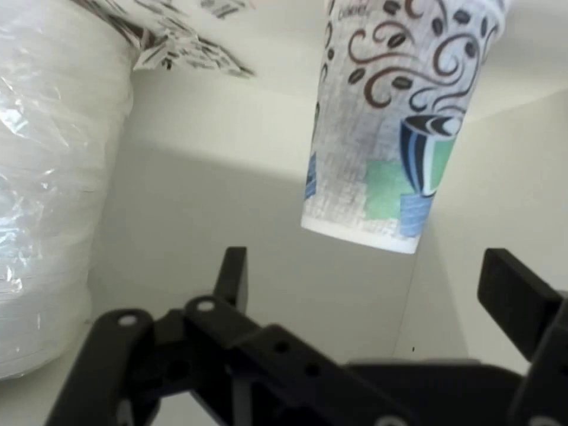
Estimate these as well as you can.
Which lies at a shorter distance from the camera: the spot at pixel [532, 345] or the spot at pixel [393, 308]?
The spot at pixel [532, 345].
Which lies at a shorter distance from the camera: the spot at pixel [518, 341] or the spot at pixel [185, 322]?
The spot at pixel [185, 322].
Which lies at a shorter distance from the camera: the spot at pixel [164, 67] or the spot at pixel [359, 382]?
The spot at pixel [359, 382].
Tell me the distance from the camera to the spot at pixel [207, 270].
47.1 centimeters.
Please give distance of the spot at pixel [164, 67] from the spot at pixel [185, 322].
39.0 centimeters.
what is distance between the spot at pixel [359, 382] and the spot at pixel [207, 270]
40.6 centimeters.
